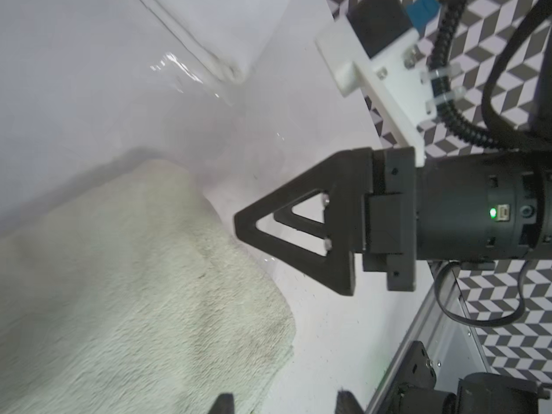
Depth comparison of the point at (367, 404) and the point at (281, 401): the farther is the point at (367, 404).
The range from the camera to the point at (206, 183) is 10.2in.
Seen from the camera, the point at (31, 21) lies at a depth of 7.6in.
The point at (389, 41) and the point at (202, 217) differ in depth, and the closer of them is the point at (389, 41).
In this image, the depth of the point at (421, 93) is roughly 6.5in.
